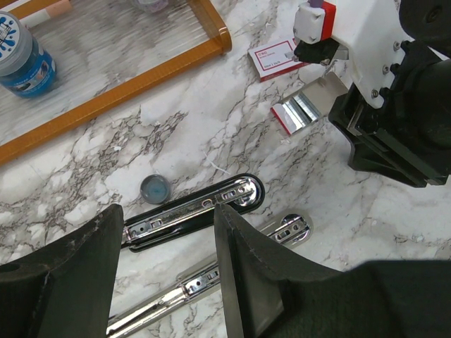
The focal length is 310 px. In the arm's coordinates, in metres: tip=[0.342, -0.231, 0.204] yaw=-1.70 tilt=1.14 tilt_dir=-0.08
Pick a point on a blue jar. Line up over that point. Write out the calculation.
Blue jar: at (2, 48)
Going straight down, the gripper lands at: (193, 236)
Offset right in the image ≈ -0.180 m
Offset up in the image ≈ 0.176 m
Image right, in the arm's axes = (cos(yaw), sin(yaw)) = (cos(-1.70), sin(-1.70)) = (-0.129, -0.992)
Image up, in the arm's axes = (-sin(yaw), cos(yaw)) = (0.992, -0.129)
Move = offset right × image right + offset up × image up = -0.180 × (-0.129, -0.992) + 0.176 × (0.992, -0.129) = (0.198, 0.156) m
Goal = tip + move = (0.342, -0.231) + (0.198, 0.156) = (0.540, -0.075) m
Length of the move = √(0.198² + 0.156²) = 0.252 m
Lined up to begin with (within 0.02 m)? 0.252 ≥ 0.02, so no
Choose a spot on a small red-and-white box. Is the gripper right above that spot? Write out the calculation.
Small red-and-white box: at (274, 63)
Going straight down, the gripper lands at: (193, 236)
Offset right in the image ≈ 0.098 m
Offset up in the image ≈ 0.193 m
Image right, in the arm's axes = (cos(yaw), sin(yaw)) = (cos(-1.70), sin(-1.70)) = (-0.129, -0.992)
Image up, in the arm's axes = (-sin(yaw), cos(yaw)) = (0.992, -0.129)
Move = offset right × image right + offset up × image up = 0.098 × (-0.129, -0.992) + 0.193 × (0.992, -0.129) = (0.179, -0.122) m
Goal = tip + move = (0.342, -0.231) + (0.179, -0.122) = (0.521, -0.353) m
Length of the move = √(0.179² + (-0.122)²) = 0.217 m
Lined up (within 0.02 m)? 0.217 ≥ 0.02, so no
